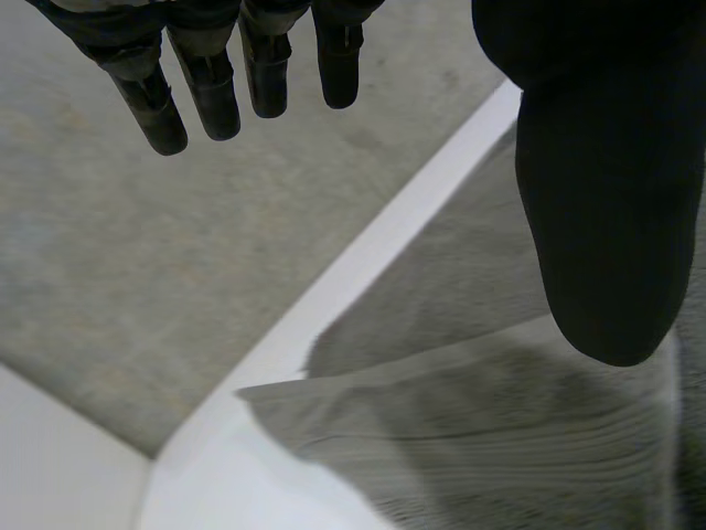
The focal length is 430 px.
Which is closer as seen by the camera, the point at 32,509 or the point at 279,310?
the point at 32,509

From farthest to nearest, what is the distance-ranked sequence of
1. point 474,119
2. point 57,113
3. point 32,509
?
point 474,119, point 57,113, point 32,509

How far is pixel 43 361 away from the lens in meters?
0.618

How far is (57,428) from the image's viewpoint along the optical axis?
0.573 m

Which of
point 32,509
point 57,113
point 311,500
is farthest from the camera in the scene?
point 57,113

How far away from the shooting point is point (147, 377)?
0.661 meters

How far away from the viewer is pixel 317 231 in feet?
2.282

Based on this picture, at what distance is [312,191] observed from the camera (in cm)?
68.3

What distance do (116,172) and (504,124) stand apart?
0.541m

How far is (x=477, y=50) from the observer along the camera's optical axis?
2.363 ft

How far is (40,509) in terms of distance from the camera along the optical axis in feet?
1.516

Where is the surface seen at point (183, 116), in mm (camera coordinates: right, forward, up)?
(-243, 614, 217)

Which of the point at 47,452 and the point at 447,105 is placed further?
the point at 447,105

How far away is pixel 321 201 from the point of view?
27.14 inches

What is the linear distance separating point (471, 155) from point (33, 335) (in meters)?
0.664

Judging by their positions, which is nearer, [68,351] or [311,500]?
[311,500]

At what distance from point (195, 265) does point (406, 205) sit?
329mm

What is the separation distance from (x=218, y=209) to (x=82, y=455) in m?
0.380

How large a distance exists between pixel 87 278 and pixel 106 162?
6.57 inches

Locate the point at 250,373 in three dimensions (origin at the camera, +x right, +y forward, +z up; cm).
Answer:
(-14.7, 61.5, -14.9)

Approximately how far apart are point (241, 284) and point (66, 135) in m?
0.310

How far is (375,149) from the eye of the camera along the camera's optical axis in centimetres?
69.9

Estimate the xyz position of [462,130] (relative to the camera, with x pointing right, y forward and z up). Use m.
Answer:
(0.178, 0.707, 0.226)
